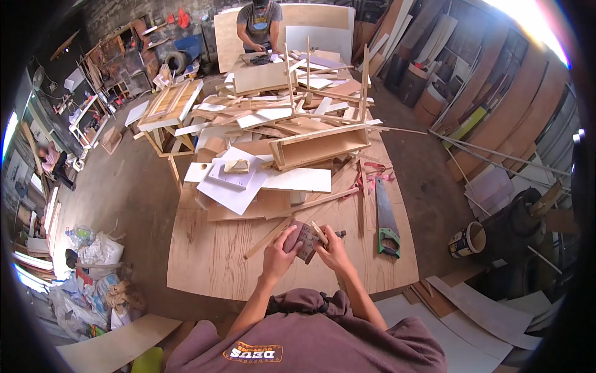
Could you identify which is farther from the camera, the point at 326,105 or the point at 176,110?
the point at 176,110

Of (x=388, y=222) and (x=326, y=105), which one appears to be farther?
(x=326, y=105)

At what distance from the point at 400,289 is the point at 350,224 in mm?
1083

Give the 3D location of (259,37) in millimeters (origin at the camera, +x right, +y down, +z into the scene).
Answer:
(-413, -1610, 1688)

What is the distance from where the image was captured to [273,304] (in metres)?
0.484

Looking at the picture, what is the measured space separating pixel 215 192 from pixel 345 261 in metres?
0.599

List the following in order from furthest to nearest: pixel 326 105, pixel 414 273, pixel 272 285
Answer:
pixel 326 105
pixel 414 273
pixel 272 285

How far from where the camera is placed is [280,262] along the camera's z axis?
462 millimetres

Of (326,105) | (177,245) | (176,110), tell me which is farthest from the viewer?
(176,110)

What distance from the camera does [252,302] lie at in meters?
0.402

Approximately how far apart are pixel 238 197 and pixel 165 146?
1.943 metres

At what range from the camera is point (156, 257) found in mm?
1303

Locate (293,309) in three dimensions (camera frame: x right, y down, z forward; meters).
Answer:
(-0.008, 0.366, 0.447)

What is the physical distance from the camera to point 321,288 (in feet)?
2.249

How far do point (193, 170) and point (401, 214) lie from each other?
1082 millimetres

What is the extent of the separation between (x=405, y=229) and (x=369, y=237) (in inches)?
8.22

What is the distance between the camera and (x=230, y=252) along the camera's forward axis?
2.551 ft

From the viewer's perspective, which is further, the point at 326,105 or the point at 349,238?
the point at 326,105

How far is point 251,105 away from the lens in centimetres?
122.8

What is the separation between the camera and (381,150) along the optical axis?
1.088m

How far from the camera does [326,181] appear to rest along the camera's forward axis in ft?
2.689

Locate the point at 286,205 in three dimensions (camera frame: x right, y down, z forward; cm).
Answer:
(-4.2, 12.0, 88.0)

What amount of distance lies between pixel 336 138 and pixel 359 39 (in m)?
3.380
